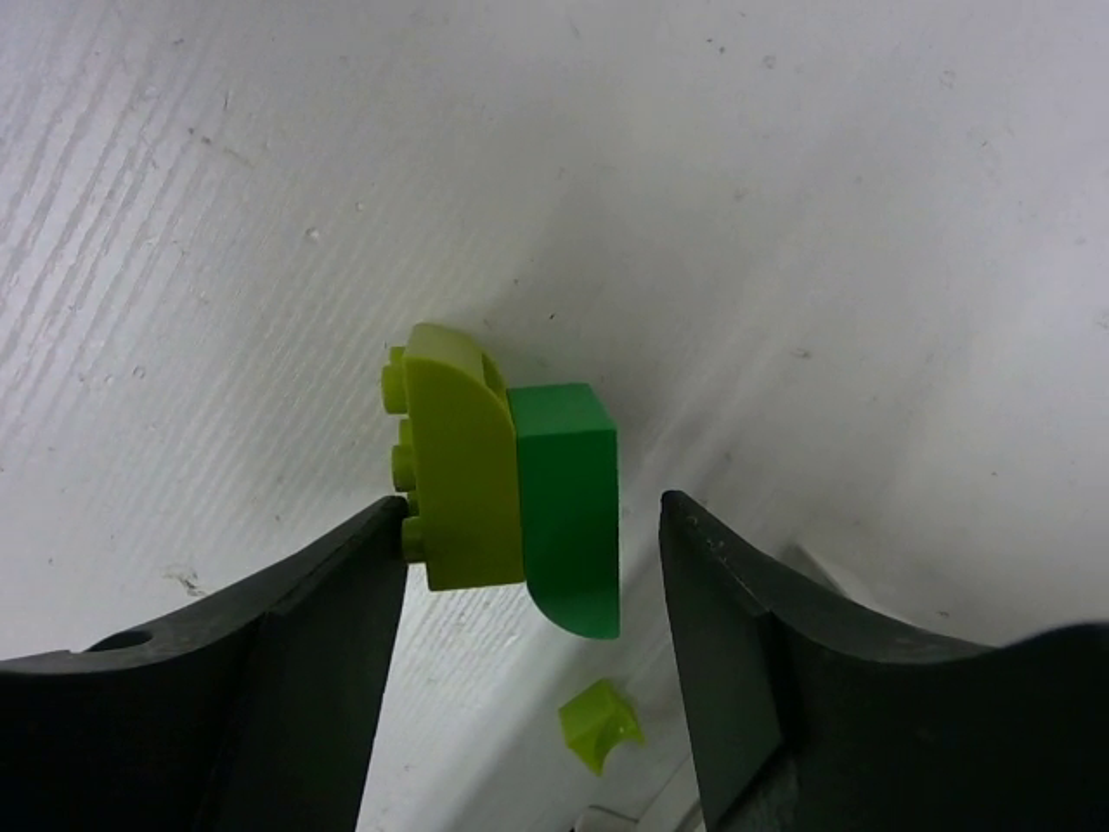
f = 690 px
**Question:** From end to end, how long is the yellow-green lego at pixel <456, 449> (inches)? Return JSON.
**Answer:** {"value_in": 2.1}

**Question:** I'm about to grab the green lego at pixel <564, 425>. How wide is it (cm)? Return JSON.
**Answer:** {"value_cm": 1.8}

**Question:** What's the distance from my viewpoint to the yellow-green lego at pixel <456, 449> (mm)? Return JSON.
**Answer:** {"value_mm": 121}

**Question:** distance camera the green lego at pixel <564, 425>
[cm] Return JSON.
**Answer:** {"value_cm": 12.7}

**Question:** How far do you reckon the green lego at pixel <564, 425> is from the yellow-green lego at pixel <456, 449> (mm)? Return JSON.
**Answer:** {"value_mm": 20}

